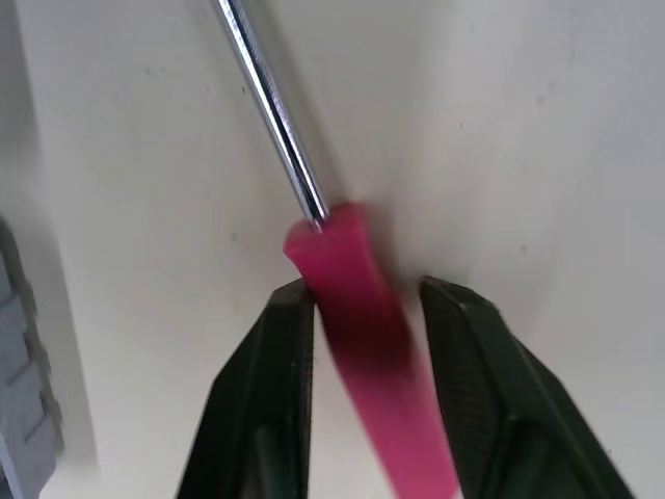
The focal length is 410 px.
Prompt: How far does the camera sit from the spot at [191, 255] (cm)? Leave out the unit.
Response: 10.4

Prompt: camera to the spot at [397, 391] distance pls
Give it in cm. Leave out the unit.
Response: 9.6

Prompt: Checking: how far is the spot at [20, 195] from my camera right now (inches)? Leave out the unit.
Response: 3.9

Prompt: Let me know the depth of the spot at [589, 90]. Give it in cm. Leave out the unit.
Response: 7.9

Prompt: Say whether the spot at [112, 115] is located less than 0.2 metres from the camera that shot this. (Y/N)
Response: Y.

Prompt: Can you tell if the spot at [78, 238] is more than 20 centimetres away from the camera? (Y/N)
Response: N.

